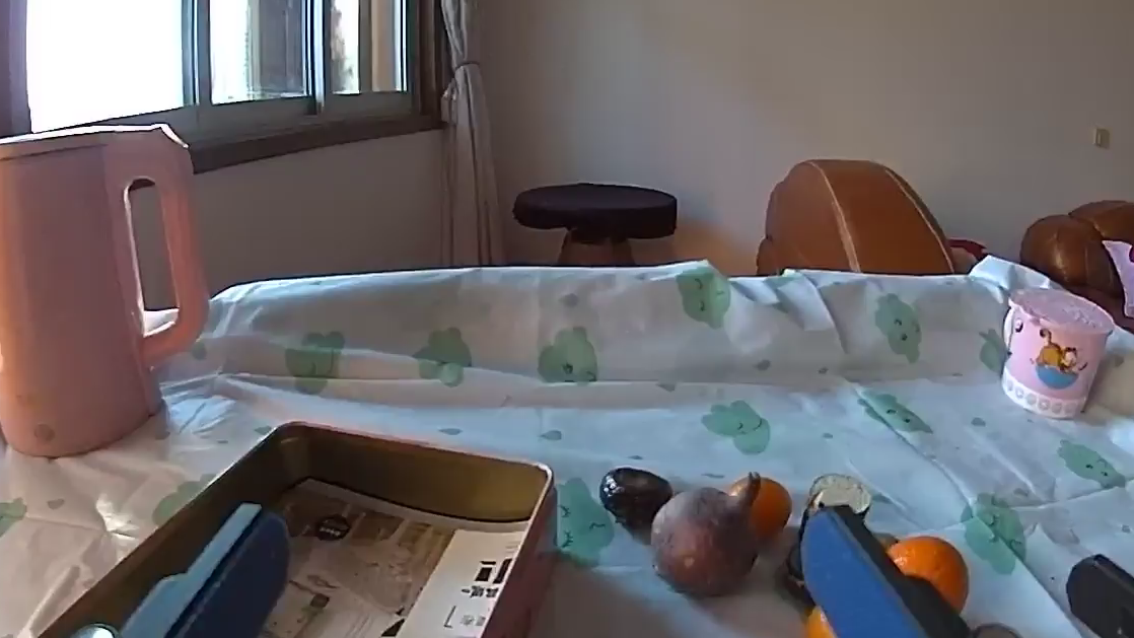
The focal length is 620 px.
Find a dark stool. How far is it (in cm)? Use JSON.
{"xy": [597, 219], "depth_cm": 210.2}
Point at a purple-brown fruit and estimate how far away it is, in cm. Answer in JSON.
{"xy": [704, 544], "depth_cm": 23.9}
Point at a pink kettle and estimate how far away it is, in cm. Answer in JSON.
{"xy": [73, 356], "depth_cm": 32.7}
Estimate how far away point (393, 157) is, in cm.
204.8
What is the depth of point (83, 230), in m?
0.320
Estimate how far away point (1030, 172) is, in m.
1.969
